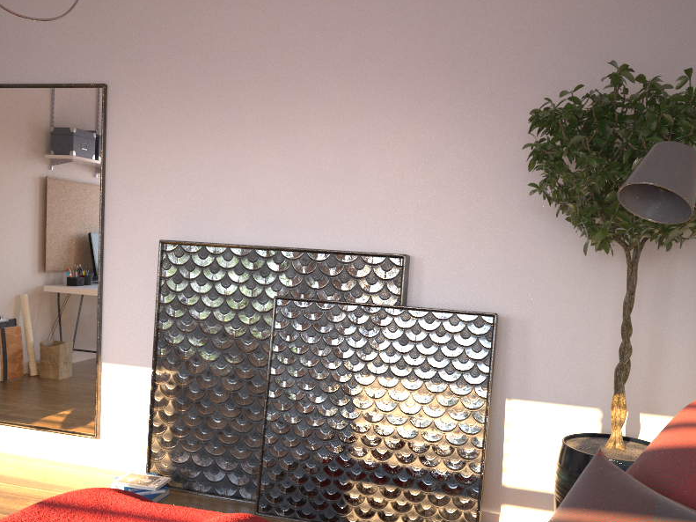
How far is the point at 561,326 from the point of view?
3462 mm

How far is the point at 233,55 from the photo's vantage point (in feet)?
12.6

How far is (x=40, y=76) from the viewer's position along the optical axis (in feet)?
13.5

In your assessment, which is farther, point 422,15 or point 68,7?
point 68,7

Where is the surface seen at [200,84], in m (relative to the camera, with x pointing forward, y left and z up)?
(3.89, 0.73, 0.87)

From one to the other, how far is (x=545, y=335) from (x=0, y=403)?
2.94 metres

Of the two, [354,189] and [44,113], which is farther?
[44,113]

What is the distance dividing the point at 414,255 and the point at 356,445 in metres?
0.91

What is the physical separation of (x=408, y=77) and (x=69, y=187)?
186 cm

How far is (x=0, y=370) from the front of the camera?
423 centimetres

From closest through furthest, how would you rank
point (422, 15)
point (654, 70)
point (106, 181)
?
1. point (654, 70)
2. point (422, 15)
3. point (106, 181)

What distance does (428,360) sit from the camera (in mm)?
3429

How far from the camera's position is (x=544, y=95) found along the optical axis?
346cm

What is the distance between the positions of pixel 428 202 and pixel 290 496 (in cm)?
149

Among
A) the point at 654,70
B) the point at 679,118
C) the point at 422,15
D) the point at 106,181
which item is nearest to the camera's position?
the point at 679,118

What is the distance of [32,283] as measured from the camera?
416 cm

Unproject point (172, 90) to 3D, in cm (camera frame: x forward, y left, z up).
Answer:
(392, 87, 85)

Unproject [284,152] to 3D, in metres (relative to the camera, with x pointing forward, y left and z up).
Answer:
(3.78, 0.31, 0.52)

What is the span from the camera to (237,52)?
383 cm

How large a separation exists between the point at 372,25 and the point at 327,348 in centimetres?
149

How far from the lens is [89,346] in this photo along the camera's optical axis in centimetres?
408

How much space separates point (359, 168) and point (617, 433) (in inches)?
63.9

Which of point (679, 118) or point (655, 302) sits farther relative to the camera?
point (655, 302)
